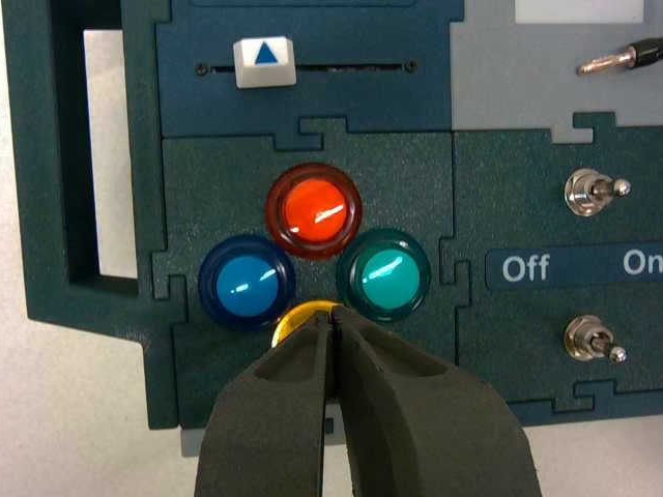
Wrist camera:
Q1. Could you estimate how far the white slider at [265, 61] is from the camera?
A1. 13.4 centimetres.

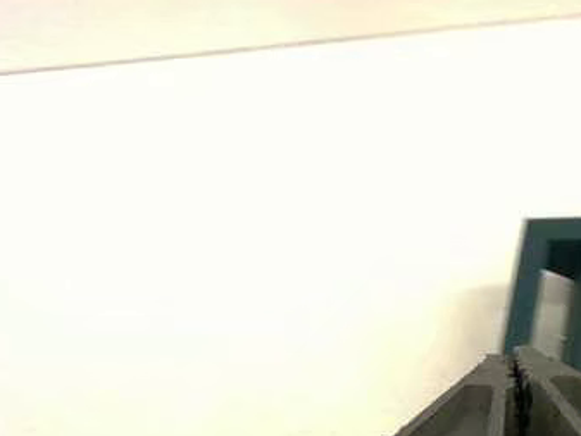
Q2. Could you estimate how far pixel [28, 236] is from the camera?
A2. 53.4 centimetres.

